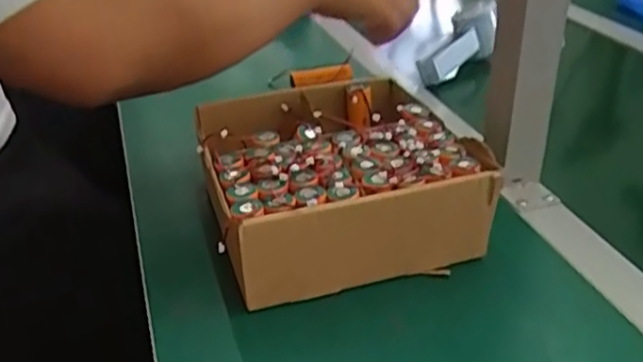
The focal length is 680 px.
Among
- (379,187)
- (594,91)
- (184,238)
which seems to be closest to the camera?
(379,187)

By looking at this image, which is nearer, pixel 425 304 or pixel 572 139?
pixel 425 304

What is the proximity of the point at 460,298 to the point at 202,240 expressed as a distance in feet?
0.708

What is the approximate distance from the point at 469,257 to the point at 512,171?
11.0 cm

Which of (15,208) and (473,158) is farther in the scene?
(15,208)

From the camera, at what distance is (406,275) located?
473 mm

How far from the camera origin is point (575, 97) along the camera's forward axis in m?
1.329

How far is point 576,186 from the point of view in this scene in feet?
4.784

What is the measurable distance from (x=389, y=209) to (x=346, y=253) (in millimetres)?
41

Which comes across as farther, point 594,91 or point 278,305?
point 594,91

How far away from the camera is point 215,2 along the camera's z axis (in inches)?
19.73

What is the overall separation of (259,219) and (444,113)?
0.432 meters

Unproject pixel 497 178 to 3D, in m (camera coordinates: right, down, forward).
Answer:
(0.118, -0.002, 0.454)

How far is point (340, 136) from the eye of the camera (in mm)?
494

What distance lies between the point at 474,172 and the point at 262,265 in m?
0.154

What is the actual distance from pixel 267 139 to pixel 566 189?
1.152 meters

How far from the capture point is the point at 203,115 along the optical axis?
0.544m

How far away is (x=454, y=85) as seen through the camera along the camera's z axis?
82.2cm

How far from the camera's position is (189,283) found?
52.3 centimetres

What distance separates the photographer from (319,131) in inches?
18.92

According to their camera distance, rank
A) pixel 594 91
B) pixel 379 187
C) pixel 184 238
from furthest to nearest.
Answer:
pixel 594 91
pixel 184 238
pixel 379 187

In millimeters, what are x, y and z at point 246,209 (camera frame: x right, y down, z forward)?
(-48, 18, 429)

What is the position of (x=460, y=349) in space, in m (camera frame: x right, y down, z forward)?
(0.084, 0.102, 0.410)
